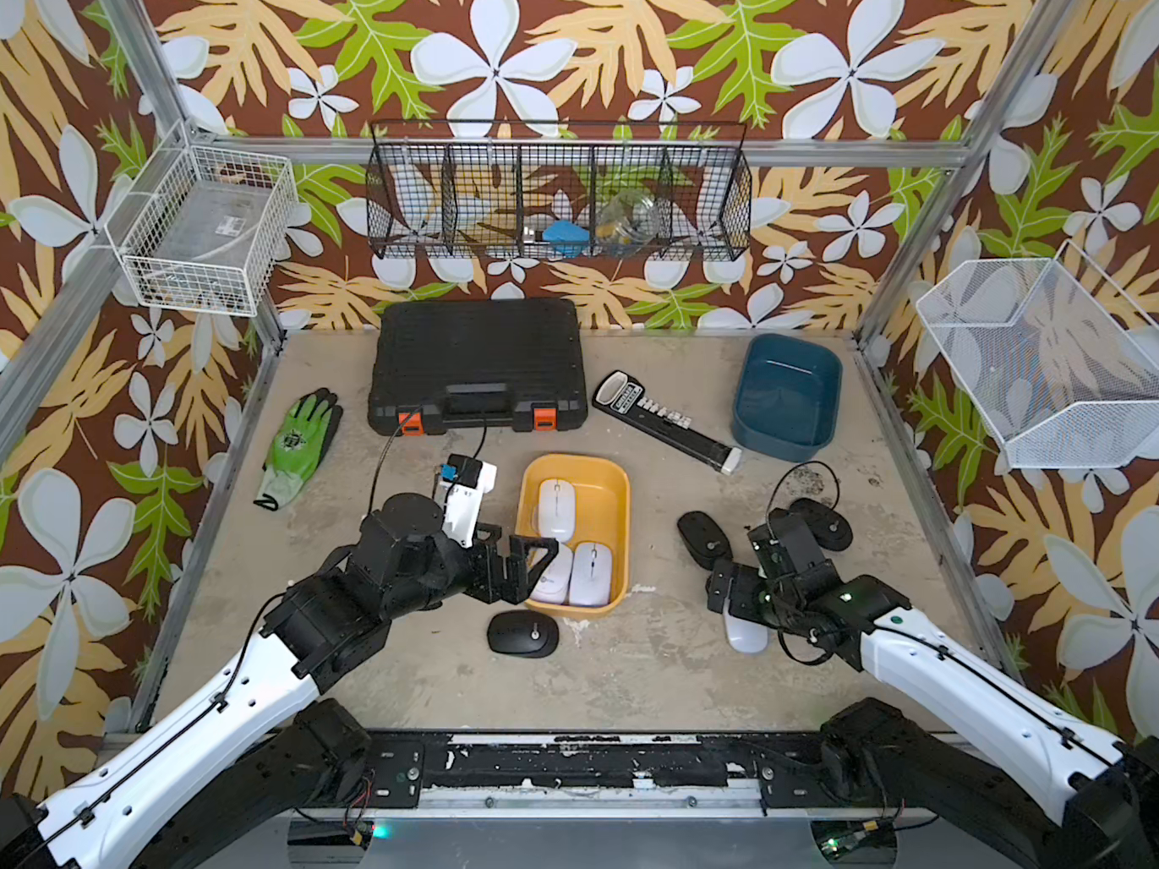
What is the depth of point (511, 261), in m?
1.14
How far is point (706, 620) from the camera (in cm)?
87.7
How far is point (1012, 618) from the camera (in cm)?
89.1
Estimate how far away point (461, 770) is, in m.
0.77
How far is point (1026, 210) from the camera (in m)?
0.86
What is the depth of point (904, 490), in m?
1.02
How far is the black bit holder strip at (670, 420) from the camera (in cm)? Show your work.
Actual span ≈ 27.2 cm
Endpoints: (599, 384), (741, 455)
Span in the image = √((741 - 599)² + (455 - 384)²) = 159 px
Focal length ≈ 620 px
Distance = focal length · actual span / span in the image = 620 · 27.2 / 159 = 106.1 cm
